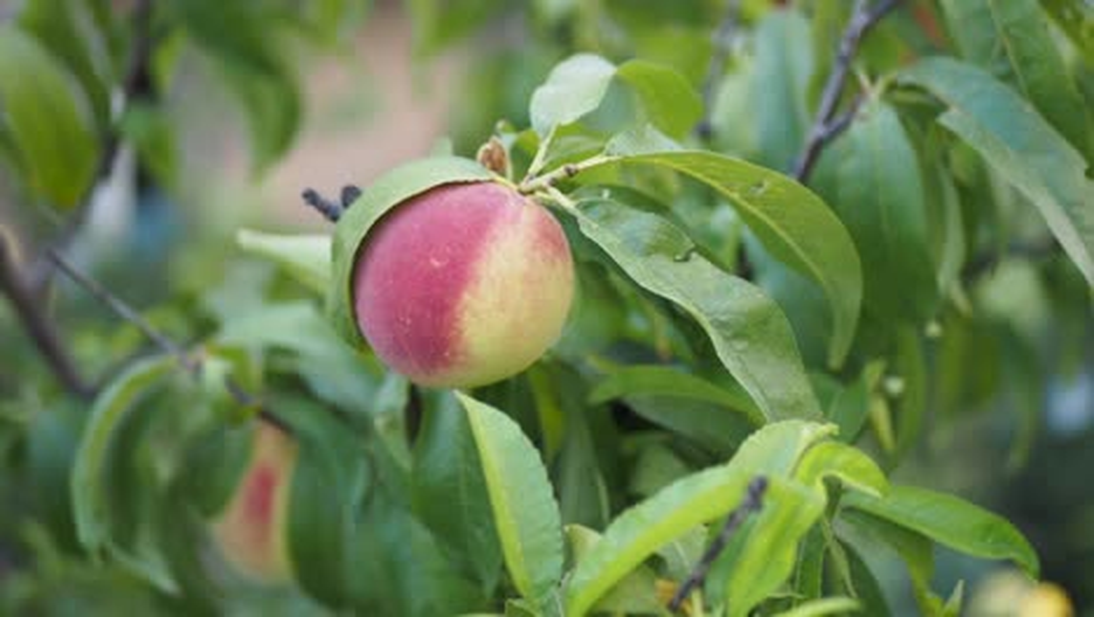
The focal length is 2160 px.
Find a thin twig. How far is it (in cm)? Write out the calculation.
Location: (162, 340)
Edge pixels: (47, 253), (291, 433)
Size in the image = √((291 - 47)² + (433 - 253)²) = 303 px
True size ≈ 10.7 cm
Distance = focal length × true size / size in the image = 2160 × 10.7 / 303 = 76.3 cm
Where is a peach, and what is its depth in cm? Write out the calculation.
Location: (464, 283)
Edge pixels: (358, 321), (569, 246)
Size in the image = √((569 - 358)² + (321 - 246)²) = 224 px
True size ≈ 5.9 cm
Distance = focal length × true size / size in the image = 2160 × 5.9 / 224 = 56.9 cm
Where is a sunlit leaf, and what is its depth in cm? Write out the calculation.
Location: (709, 304)
Edge pixels: (587, 202), (819, 410)
Size in the image = √((819 - 587)² + (410 - 202)²) = 312 px
True size ≈ 8.3 cm
Distance = focal length × true size / size in the image = 2160 × 8.3 / 312 = 57.5 cm
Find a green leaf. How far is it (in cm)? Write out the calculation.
Location: (777, 225)
Edge pixels: (646, 132), (861, 295)
Size in the image = √((861 - 646)² + (295 - 132)²) = 270 px
True size ≈ 7.6 cm
Distance = focal length × true size / size in the image = 2160 × 7.6 / 270 = 60.8 cm
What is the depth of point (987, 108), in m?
0.638
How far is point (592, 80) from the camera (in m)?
0.612
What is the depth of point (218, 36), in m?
0.948
